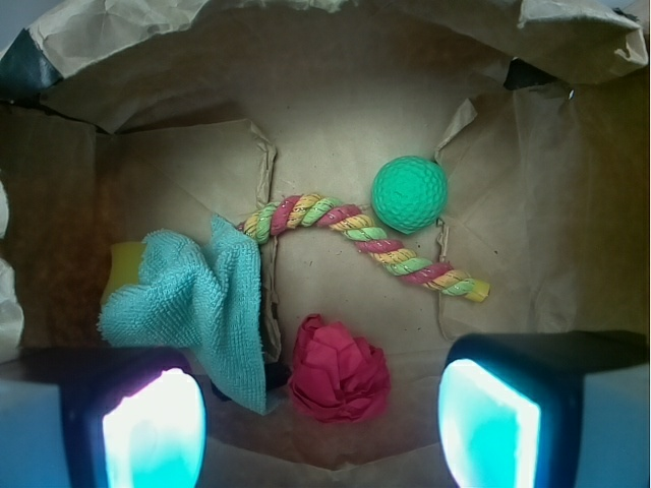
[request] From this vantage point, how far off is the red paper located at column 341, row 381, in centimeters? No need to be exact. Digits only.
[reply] 18
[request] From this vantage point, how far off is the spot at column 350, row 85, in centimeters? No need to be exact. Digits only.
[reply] 19
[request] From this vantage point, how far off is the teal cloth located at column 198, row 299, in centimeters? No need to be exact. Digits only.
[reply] 15
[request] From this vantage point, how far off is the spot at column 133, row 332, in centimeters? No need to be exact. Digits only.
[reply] 14
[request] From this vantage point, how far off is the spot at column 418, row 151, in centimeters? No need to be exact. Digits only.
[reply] 20
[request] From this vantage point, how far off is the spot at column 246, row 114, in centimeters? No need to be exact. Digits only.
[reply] 20
